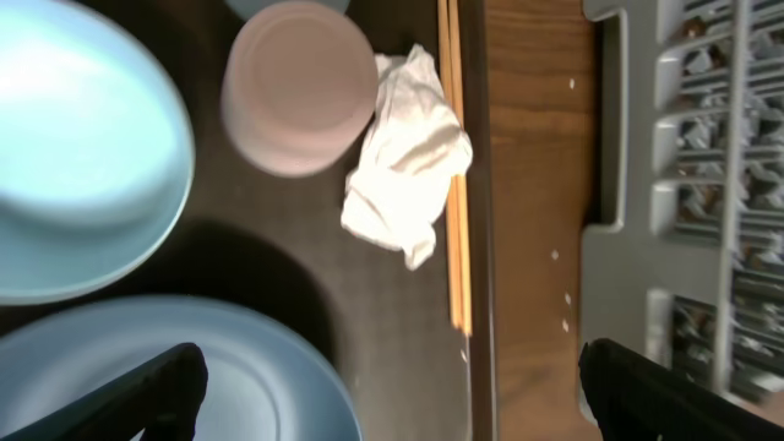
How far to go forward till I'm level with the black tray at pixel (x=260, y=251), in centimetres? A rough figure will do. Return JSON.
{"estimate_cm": 13}
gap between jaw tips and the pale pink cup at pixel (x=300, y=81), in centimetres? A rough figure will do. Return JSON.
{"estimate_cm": 11}
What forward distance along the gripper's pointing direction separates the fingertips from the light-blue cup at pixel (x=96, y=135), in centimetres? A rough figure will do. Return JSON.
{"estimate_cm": 13}
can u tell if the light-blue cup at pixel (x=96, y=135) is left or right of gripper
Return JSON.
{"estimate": "left"}
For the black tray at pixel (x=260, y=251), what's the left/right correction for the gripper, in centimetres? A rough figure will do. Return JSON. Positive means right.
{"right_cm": -8}
